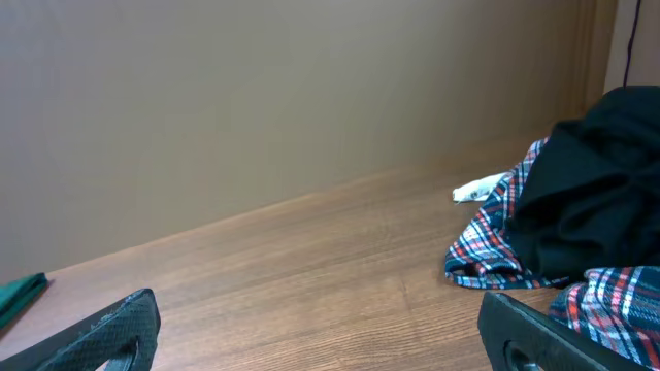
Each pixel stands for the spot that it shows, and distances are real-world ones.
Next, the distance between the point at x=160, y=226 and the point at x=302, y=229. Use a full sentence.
The direct distance between the point at x=160, y=226 and the point at x=302, y=229 works out to 30cm.
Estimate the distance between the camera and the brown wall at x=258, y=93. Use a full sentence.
The z-distance from the camera to the brown wall at x=258, y=93 is 55cm.
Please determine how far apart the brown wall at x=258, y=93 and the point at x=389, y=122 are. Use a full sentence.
The segment joining the brown wall at x=258, y=93 and the point at x=389, y=122 has a length of 23cm.
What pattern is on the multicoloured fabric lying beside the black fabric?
plaid checks
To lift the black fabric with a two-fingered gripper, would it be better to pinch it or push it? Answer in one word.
Pinch
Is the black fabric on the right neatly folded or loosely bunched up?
loosely bunched up
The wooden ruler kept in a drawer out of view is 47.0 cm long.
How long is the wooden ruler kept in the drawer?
47.0 cm
